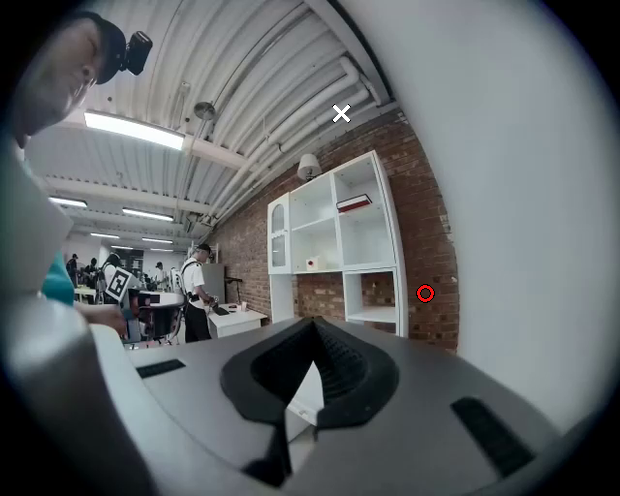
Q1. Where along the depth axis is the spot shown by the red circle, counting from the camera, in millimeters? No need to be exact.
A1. 733 mm.

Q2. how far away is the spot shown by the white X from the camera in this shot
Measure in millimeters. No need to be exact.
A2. 1019 mm.

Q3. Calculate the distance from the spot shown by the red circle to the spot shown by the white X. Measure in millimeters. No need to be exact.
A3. 1546 mm.

